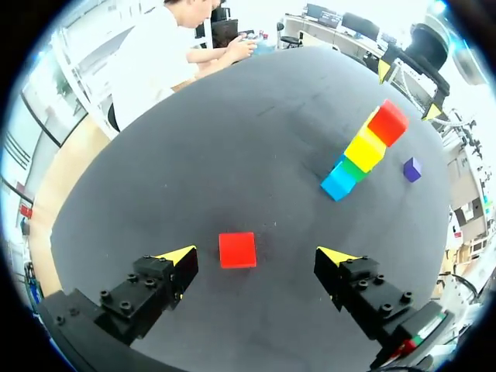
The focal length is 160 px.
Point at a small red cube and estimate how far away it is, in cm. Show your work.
Pixel: (236, 246)
Edge pixels: (219, 251), (255, 249)
Apparent size = sqrt((255 - 219)^2 + (251 - 249)^2) = 36 px
Real size: about 3.1 cm
Depth = focal length * real size / apparent size = 160 * 3.1 / 36 = 13.8 cm
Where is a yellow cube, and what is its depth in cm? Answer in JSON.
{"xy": [366, 150], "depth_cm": 11.8}
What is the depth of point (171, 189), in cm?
18.0
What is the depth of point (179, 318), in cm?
12.1
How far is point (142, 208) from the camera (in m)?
0.17
